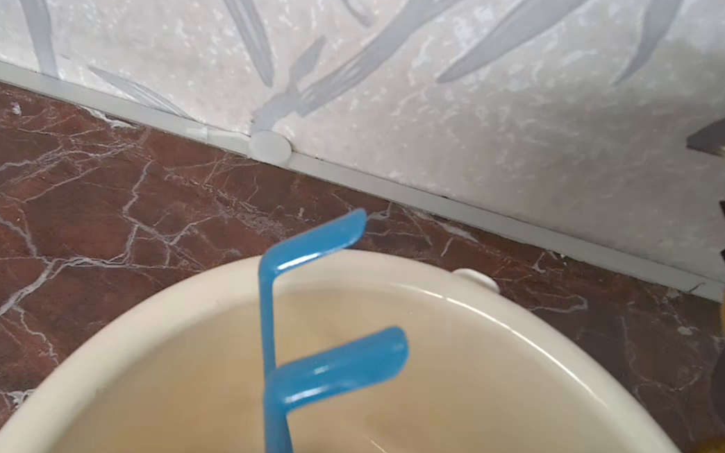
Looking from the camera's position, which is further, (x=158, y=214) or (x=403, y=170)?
(x=403, y=170)

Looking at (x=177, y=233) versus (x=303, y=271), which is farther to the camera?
(x=177, y=233)

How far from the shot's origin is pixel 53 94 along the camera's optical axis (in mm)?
375

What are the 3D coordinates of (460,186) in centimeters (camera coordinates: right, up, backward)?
(8.3, 3.3, -45.1)

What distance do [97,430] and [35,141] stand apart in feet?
1.026

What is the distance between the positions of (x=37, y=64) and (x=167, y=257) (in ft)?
0.773

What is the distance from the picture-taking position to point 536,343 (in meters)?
0.158

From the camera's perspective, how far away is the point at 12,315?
0.275 metres

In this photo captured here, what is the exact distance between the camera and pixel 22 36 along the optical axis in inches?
14.79

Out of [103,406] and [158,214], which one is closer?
[103,406]

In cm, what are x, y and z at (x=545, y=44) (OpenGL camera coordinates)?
(11.7, 11.3, -34.5)

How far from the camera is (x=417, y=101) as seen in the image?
389 mm

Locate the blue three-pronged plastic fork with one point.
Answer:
[278,403]

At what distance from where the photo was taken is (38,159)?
33.6 cm

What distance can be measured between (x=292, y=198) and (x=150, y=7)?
177 millimetres

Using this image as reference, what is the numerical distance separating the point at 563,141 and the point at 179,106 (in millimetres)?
325

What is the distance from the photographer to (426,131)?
0.409 metres

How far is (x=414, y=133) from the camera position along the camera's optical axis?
0.412 meters
